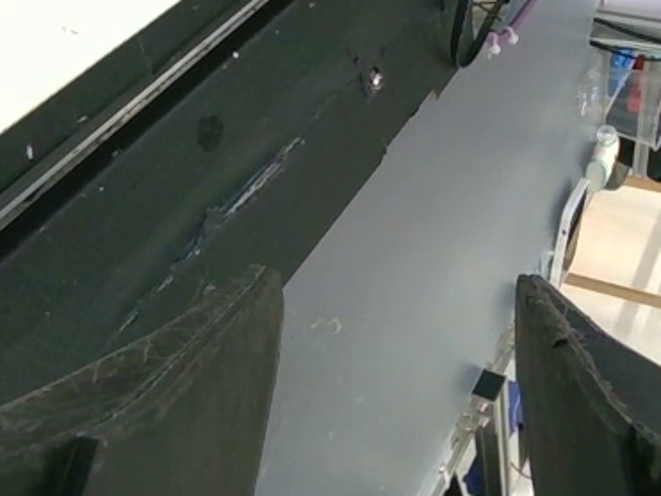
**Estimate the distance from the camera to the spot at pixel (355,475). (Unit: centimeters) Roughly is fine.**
58 cm

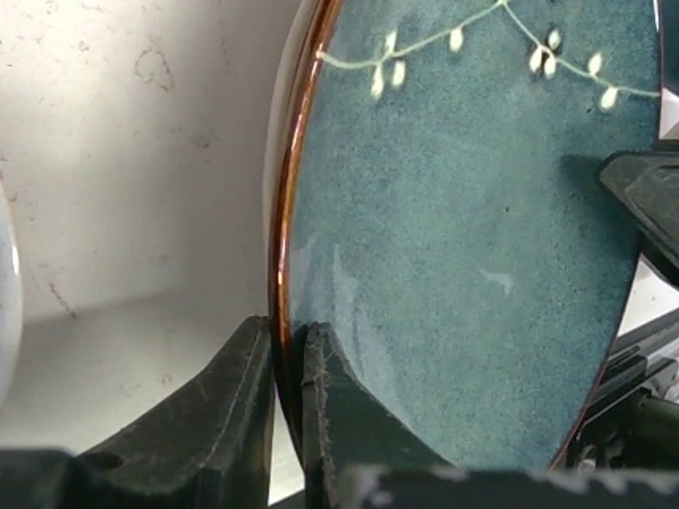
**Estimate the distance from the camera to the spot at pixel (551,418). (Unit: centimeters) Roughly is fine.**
25 cm

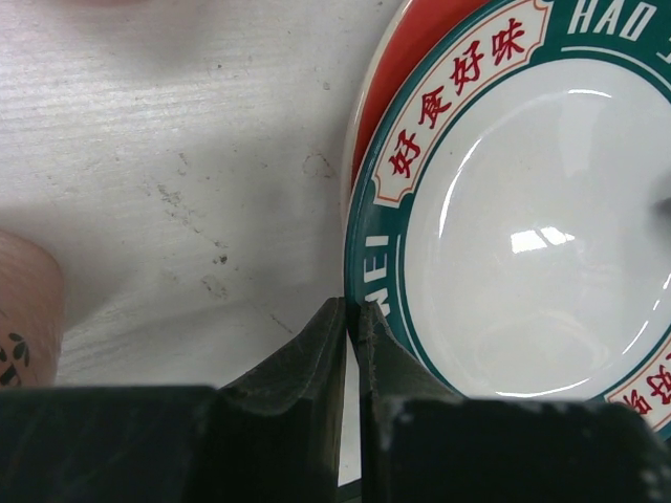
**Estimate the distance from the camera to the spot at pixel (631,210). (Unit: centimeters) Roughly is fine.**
19 cm

